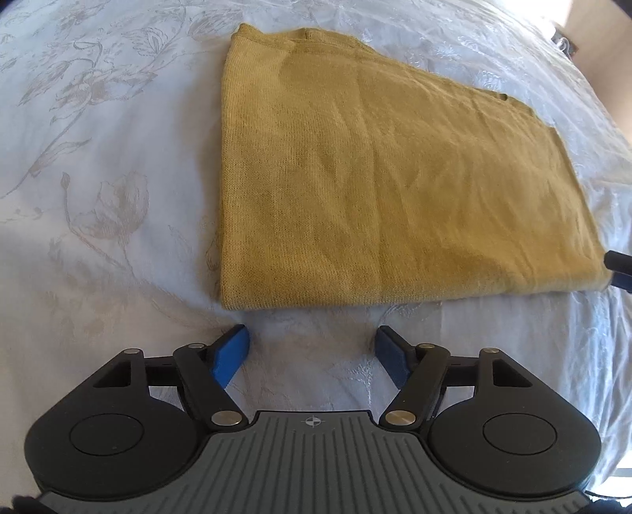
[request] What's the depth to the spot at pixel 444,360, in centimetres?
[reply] 8.8cm.
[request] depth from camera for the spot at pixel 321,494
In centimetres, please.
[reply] 3.9cm.
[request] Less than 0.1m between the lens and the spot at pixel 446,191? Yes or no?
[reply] No.
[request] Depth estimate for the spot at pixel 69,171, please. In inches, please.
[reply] 5.2in.
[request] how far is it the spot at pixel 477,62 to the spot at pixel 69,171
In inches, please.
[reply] 18.2in.
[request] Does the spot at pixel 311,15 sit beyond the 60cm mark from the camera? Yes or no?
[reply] No.
